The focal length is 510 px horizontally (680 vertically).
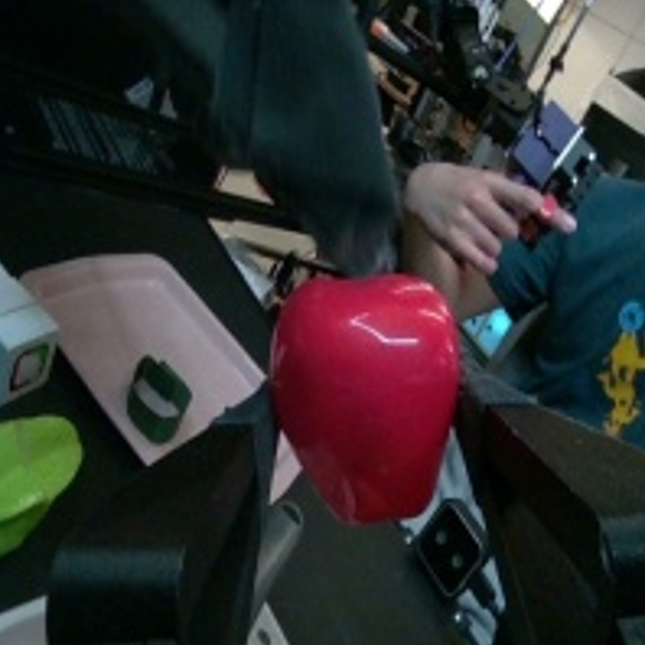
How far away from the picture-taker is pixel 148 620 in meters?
0.071

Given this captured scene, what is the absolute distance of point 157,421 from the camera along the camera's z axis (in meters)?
0.348

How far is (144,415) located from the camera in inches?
13.72

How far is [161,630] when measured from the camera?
0.071m

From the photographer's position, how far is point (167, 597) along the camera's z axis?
2.78 inches

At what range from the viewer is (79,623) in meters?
0.071
